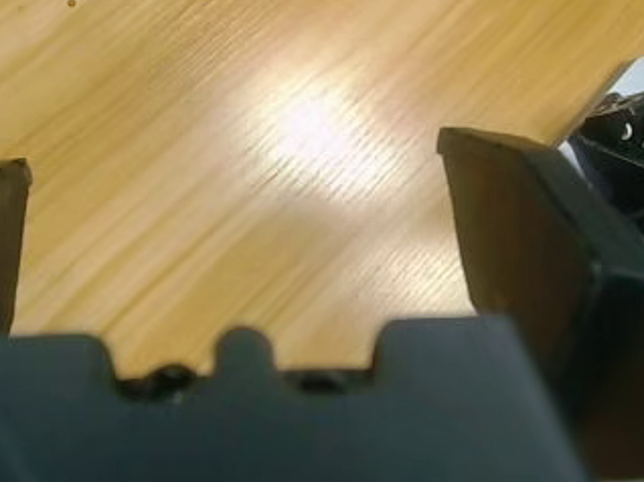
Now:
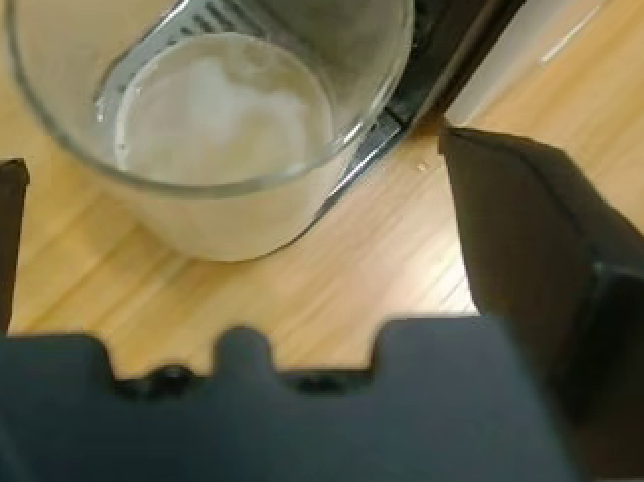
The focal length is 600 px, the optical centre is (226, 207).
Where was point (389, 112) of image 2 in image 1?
out of view
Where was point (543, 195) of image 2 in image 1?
on the gripper
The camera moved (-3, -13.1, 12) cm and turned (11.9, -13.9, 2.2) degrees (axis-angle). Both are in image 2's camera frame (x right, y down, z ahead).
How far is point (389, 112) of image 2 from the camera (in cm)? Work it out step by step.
Same point in image 1: out of view, so can't triangulate
Estimated depth ≈ 18.5 cm
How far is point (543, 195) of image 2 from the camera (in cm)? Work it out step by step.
Same point in image 1: it moves with the camera, so can't triangulate
Estimated depth ≈ 8.9 cm
